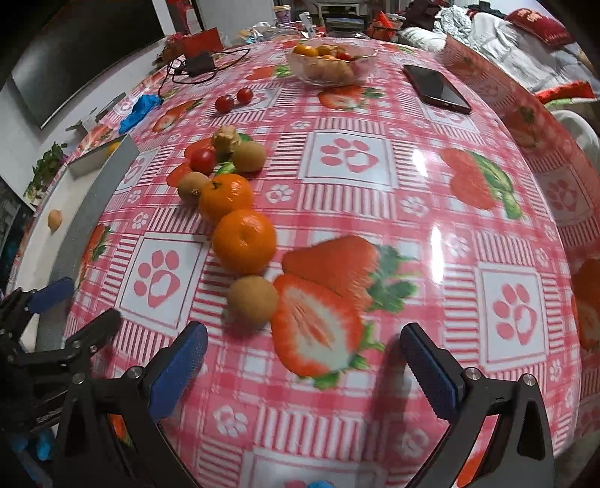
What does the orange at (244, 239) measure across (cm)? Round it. 3
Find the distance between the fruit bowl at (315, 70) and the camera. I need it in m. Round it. 0.22
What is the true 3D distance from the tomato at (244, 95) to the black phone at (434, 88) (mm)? 258
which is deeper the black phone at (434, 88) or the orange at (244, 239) black phone
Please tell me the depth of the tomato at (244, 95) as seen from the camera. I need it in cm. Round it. 23
